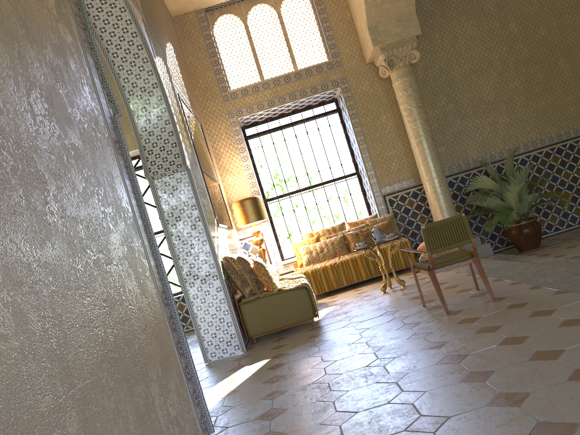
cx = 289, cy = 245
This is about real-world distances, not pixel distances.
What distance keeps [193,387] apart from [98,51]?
3.24 meters

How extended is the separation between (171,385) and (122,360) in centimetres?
90

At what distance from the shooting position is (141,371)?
11.3 ft

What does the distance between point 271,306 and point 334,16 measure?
8.49m

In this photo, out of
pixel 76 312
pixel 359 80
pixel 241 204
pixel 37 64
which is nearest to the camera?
pixel 76 312

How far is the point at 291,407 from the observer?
4784mm

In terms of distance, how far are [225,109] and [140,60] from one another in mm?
5385

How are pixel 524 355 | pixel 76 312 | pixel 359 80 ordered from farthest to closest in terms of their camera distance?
pixel 359 80, pixel 524 355, pixel 76 312

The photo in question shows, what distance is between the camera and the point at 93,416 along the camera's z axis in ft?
8.53

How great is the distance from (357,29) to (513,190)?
18.6 feet

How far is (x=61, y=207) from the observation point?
297 cm

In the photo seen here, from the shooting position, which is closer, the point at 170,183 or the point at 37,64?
the point at 37,64

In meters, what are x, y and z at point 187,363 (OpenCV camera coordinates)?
(-0.95, 1.10, 4.65)

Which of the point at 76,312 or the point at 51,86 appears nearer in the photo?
the point at 76,312

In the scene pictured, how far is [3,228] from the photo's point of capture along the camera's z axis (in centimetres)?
230

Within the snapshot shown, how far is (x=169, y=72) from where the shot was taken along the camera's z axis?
30.7ft

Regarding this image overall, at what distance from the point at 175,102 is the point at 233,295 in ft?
11.8

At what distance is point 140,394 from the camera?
3.31m

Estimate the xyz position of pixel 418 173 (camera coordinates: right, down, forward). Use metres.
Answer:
(3.36, -1.88, 13.13)

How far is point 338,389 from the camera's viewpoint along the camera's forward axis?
192 inches

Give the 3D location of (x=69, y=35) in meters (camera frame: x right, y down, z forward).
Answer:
(-1.81, -1.72, 4.11)

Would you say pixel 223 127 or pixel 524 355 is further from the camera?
pixel 223 127

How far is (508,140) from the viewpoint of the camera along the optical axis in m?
13.1
